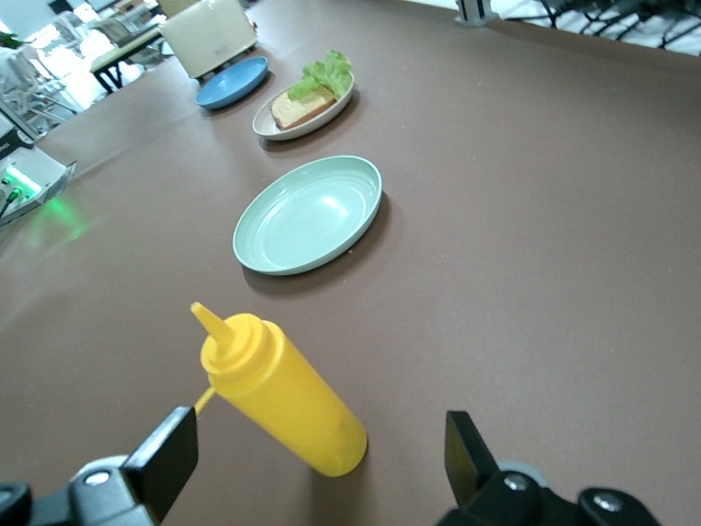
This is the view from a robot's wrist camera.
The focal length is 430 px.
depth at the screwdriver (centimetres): Can't see any screwdriver
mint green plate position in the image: (311,214)
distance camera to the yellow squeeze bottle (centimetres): 23
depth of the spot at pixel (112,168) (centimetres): 100
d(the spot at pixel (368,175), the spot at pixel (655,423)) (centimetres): 38
